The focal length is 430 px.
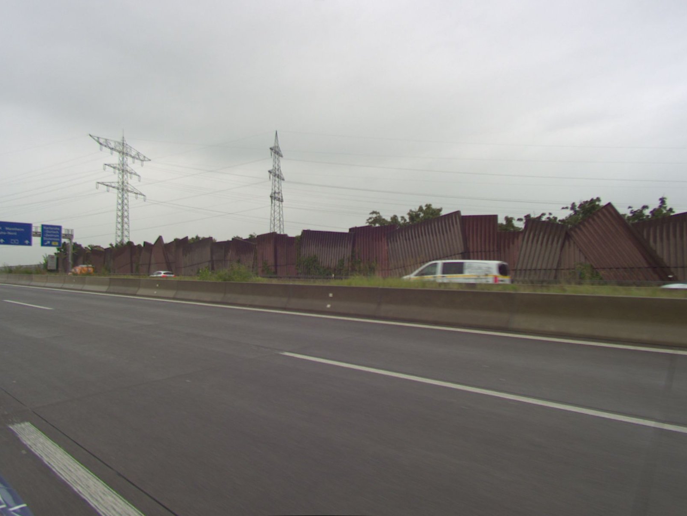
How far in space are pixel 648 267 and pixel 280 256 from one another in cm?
3131

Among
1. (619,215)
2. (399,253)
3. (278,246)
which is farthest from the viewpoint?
(278,246)

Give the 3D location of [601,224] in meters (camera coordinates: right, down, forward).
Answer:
(15.75, -2.02, 27.05)

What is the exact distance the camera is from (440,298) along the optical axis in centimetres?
1061

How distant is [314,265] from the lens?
41586mm

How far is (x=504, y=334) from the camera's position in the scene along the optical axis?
900 centimetres

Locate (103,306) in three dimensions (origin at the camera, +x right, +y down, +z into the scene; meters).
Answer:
(-8.99, 1.78, 15.64)

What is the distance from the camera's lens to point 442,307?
10.5 m

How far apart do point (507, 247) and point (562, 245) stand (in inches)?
136

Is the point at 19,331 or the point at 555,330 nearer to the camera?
the point at 555,330

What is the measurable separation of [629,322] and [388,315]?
5.19 metres

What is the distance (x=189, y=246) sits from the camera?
56.2 m

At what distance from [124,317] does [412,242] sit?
26.1 metres

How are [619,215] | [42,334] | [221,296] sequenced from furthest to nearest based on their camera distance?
[619,215] → [221,296] → [42,334]

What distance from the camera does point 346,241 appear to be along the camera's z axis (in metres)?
39.5

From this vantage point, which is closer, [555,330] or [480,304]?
[555,330]

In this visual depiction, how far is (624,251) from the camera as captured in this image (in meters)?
26.2

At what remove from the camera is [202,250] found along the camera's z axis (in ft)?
178

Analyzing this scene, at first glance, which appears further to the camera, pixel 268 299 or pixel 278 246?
pixel 278 246

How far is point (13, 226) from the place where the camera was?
7447 centimetres

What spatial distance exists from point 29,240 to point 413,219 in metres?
73.4

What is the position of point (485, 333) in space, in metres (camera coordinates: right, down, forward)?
(2.96, 1.54, 9.11)

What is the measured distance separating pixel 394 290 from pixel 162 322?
20.5 feet
